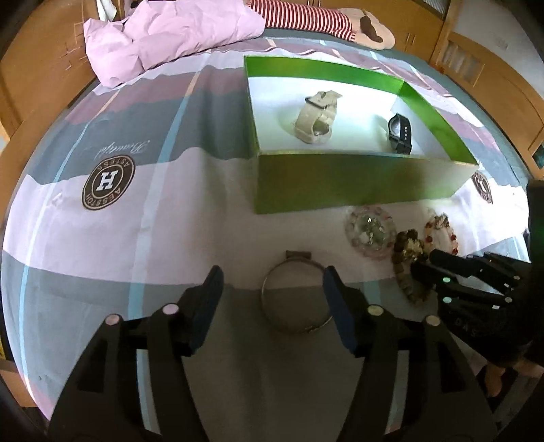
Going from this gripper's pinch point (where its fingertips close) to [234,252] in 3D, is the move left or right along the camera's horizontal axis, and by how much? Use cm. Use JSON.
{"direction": "left", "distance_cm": 3.0}

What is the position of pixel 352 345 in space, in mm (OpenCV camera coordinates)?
(30, 48, 62)

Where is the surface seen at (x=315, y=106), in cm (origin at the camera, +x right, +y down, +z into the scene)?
(4.4, -11.1, 19.0)

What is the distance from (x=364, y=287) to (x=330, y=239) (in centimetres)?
5.2

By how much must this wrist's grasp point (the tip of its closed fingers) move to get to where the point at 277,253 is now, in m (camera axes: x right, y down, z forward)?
(0.005, -0.005, 0.035)

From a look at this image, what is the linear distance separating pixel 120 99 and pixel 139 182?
266 millimetres

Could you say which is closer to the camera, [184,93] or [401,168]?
[401,168]

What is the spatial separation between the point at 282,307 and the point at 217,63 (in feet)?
1.56

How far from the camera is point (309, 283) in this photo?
0.15 m

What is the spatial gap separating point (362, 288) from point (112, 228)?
23.6cm

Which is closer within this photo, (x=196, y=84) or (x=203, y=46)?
(x=196, y=84)

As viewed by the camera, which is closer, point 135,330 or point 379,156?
point 135,330

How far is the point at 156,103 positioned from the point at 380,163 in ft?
1.09

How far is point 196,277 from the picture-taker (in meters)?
0.15

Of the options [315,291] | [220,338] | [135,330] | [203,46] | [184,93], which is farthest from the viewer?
[203,46]

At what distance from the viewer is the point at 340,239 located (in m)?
0.18

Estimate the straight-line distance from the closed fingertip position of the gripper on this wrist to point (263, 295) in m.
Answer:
0.03

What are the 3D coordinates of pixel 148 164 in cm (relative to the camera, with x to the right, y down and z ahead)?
(-14.1, -5.8, 20.3)

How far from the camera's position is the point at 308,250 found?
169 millimetres

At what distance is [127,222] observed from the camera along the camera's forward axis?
6.52 inches

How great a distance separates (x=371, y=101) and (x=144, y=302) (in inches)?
16.13

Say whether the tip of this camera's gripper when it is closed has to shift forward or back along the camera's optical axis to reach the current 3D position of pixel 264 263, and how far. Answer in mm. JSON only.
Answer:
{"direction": "forward", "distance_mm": 30}

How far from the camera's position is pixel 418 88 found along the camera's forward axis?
44.8 cm

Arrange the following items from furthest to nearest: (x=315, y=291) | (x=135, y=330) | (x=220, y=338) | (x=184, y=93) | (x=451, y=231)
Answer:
(x=184, y=93) → (x=451, y=231) → (x=315, y=291) → (x=220, y=338) → (x=135, y=330)

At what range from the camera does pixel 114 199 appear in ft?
0.58

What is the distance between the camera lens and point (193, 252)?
0.514ft

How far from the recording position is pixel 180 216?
0.17 m
